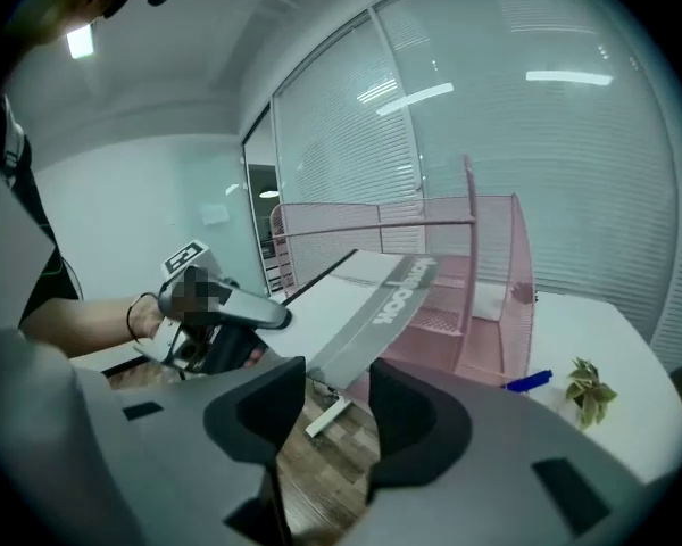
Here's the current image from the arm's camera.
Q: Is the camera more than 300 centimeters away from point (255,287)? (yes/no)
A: no
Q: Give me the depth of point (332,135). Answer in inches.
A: 33 inches
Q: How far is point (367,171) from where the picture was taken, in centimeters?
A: 76 centimeters
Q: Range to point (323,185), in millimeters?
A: 972 millimeters
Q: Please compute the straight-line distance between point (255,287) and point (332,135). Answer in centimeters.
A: 184 centimeters
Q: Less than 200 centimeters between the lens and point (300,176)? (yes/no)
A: yes
